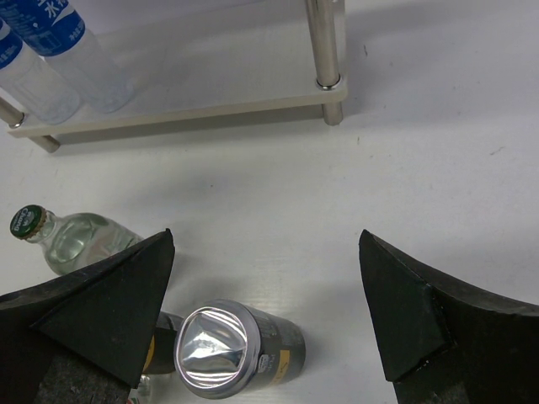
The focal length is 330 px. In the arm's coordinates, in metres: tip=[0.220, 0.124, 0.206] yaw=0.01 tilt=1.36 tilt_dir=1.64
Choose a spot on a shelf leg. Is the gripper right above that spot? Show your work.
Shelf leg: at (324, 42)
Where the gripper would land: (324, 311)
Offset right in the picture ≈ 0.029 m
Offset up in the picture ≈ 0.233 m
Picture right, in the arm's axes = (cos(yaw), sin(yaw)) = (cos(0.01), sin(0.01)) = (1.000, 0.010)
Picture up, in the arm's axes = (-sin(yaw), cos(yaw)) = (-0.010, 1.000)
Move = offset right · picture right + offset up · picture up = 0.029 · (1.000, 0.010) + 0.233 · (-0.010, 1.000) = (0.027, 0.233) m
New position = tip + move = (0.220, 0.124) + (0.027, 0.233) = (0.247, 0.357) m
Length of the move = √(0.027² + 0.233²) = 0.235 m
Lined up (within 0.02 m)? 0.235 ≥ 0.02, so no
